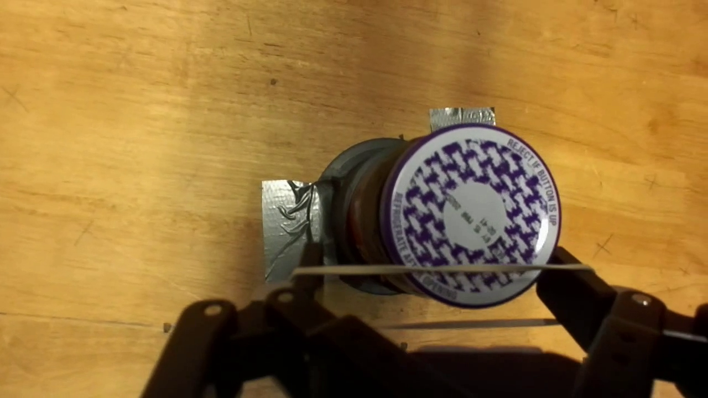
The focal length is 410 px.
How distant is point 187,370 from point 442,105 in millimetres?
240

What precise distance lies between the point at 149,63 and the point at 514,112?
245 mm

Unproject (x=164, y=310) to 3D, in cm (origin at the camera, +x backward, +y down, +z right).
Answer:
(-24.8, 6.7, -11.8)

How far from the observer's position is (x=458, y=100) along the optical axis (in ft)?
0.93

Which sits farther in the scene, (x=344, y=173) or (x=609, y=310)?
(x=344, y=173)

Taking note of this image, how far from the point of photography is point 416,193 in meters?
0.14

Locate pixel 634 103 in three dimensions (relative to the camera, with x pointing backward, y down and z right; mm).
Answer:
(-308, -75, 210)

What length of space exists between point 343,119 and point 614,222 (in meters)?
0.22

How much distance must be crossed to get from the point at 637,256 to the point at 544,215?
0.22m

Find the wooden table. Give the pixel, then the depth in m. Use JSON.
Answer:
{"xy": [126, 165], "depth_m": 0.246}

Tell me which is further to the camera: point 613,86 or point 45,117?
point 613,86

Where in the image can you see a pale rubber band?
(354, 270)

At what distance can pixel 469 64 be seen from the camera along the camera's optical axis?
0.938 ft

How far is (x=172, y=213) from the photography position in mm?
250

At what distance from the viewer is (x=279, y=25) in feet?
0.86

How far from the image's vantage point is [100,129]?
0.798ft

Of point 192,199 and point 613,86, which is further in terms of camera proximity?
point 613,86

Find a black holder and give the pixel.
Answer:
[339, 215]

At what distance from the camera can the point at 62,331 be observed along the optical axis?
23.9 cm

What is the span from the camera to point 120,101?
0.24 m
